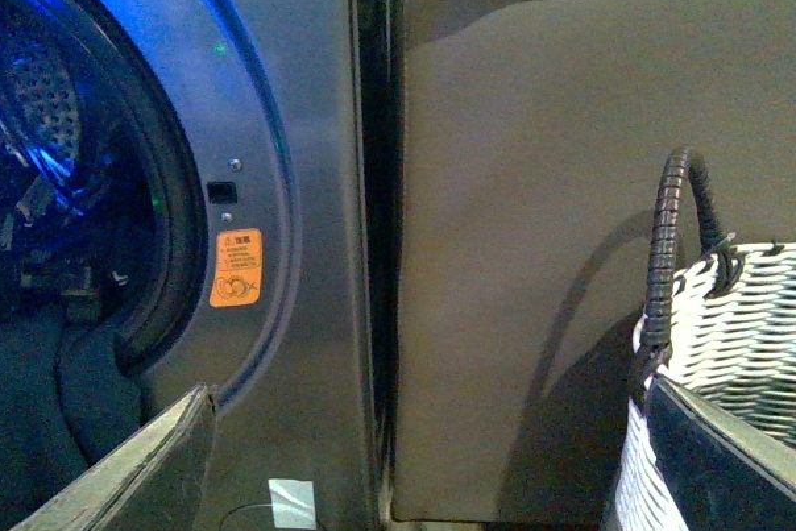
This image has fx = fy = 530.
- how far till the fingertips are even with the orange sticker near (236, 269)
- 0.218m in the pointing direction.
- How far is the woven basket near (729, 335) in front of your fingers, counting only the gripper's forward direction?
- 0.185m or so.
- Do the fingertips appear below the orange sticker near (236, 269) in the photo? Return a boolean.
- True.
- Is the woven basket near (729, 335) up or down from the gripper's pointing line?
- It's down.
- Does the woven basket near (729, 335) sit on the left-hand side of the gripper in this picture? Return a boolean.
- False
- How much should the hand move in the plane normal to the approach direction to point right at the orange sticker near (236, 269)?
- The gripper should go 0.098m left and 0.096m down.
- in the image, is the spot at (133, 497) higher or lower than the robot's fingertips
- The spot at (133, 497) is lower in the image.
